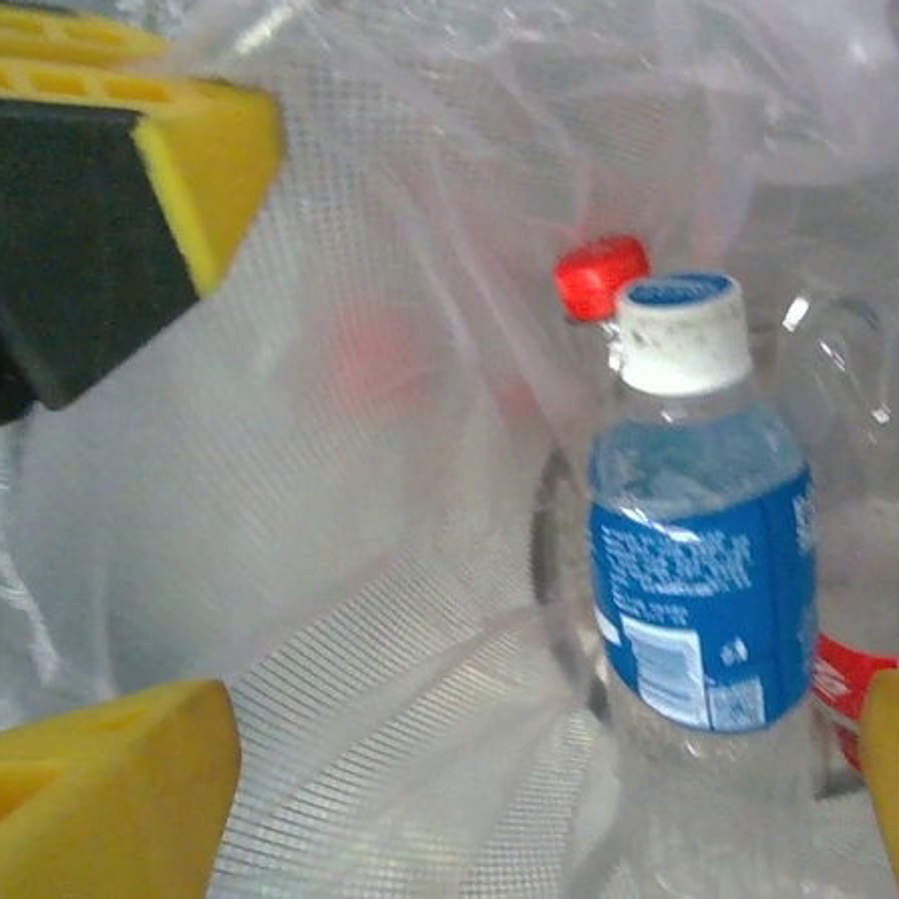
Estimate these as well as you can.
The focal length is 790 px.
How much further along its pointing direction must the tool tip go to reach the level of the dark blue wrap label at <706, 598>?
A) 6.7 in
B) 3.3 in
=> B
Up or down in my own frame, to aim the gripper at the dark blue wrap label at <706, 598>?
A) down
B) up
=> A
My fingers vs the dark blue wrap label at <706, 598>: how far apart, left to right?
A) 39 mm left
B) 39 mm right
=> B
